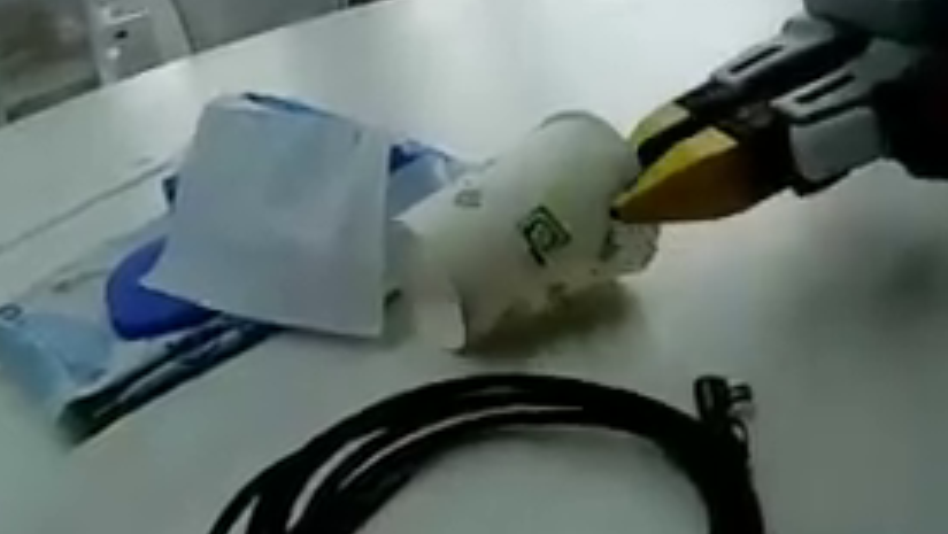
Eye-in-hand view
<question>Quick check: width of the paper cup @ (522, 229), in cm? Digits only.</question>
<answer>5</answer>
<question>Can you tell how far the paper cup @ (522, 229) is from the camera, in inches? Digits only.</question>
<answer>10</answer>
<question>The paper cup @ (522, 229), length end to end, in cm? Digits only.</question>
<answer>9</answer>
